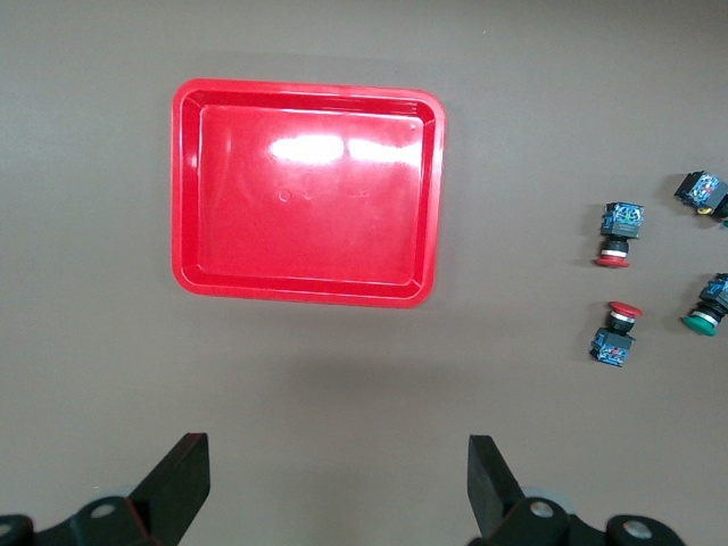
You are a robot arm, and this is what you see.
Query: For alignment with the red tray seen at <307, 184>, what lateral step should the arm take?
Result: Left 0.068 m
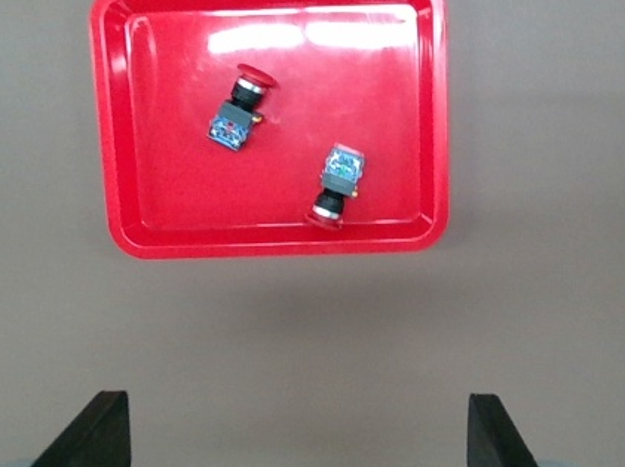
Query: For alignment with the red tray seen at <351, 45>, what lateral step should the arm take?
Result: Right 0.023 m
